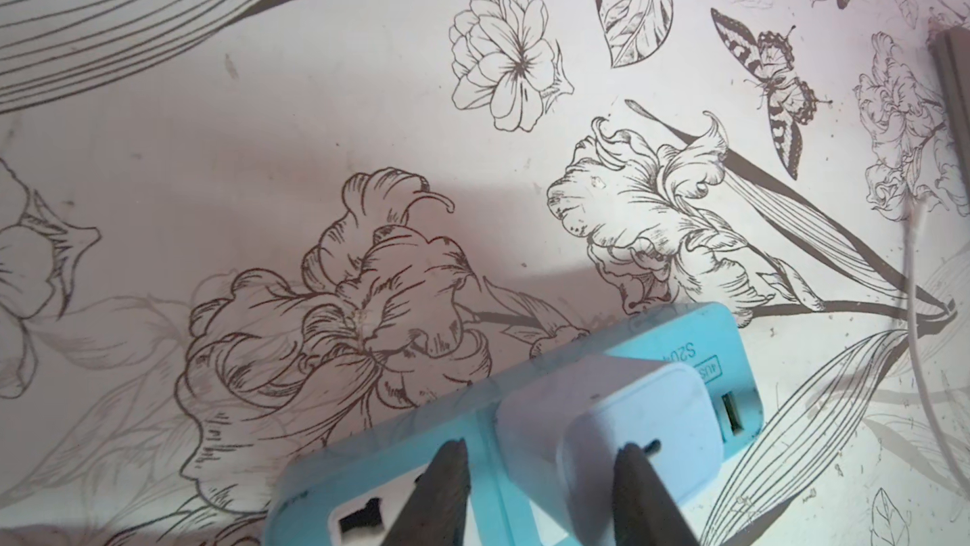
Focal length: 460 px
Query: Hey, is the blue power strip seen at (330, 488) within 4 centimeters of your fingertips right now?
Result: Nope
